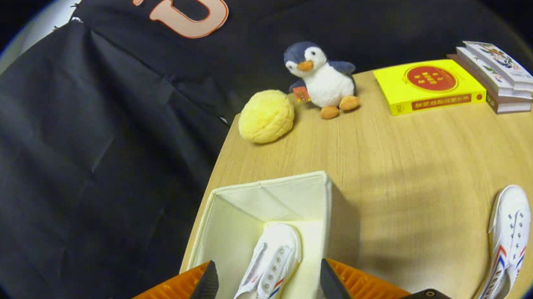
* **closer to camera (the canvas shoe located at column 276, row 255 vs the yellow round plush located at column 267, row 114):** canvas shoe
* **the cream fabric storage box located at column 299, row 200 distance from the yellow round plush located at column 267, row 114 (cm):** 29.5
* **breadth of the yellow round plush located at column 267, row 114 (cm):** 13.5
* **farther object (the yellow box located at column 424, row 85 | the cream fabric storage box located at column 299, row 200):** yellow box
